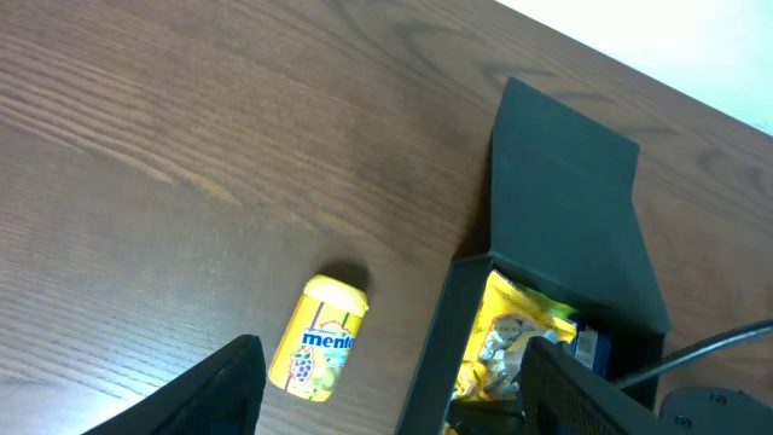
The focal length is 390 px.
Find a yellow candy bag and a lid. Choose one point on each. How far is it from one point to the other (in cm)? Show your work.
Yellow candy bag: pixel (513, 319), depth ≈ 33.2 cm
Lid: pixel (336, 294), depth ≈ 31.7 cm
Offset across the image ≈ 15.0 cm
Depth offset = 33.2 − 31.7 = 1.5 cm
Distance = √(offset across the image² + depth offset²) = √(15.0² + 1.5²) = 15.1 cm
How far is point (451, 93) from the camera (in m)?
0.448
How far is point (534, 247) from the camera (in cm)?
35.4
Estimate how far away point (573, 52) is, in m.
0.509
